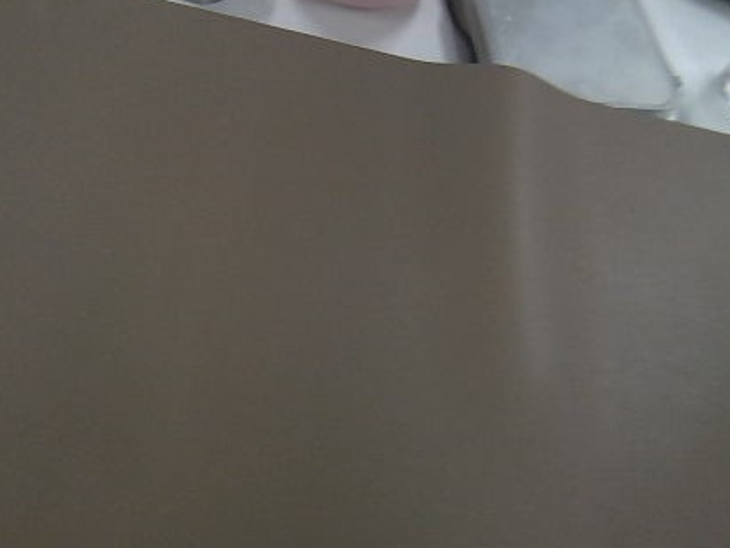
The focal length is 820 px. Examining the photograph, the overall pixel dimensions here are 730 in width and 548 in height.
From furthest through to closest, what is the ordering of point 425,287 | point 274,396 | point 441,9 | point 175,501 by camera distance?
point 441,9 > point 425,287 > point 274,396 > point 175,501

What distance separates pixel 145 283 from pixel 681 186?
28.8 centimetres

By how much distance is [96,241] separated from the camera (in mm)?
403

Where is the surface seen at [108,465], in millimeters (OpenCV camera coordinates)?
(-114, 85, 357)

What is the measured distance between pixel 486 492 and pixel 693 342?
0.13 metres

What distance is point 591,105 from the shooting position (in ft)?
1.55

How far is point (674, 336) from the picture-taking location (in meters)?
0.42

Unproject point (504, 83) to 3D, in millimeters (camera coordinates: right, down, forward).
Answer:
(78, -107, 474)

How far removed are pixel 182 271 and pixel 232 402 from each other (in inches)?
2.82

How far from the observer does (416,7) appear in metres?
0.63

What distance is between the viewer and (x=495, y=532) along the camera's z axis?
1.194 ft

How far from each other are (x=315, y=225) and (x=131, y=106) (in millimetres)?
120

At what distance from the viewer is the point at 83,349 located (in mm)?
379

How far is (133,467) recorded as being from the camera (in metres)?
0.36

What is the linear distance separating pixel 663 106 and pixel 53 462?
476 millimetres

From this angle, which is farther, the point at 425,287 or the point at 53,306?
the point at 425,287

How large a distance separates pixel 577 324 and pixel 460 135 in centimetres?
12.1

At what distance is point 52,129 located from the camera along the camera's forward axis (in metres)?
0.43

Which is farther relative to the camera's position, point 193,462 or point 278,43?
point 278,43

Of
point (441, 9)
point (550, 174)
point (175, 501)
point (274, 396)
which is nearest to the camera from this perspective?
point (175, 501)

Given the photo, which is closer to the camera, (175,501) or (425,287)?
(175,501)

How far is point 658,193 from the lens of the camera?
45.1cm

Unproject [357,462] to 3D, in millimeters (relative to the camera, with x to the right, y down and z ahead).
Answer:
(-3, 86, 371)
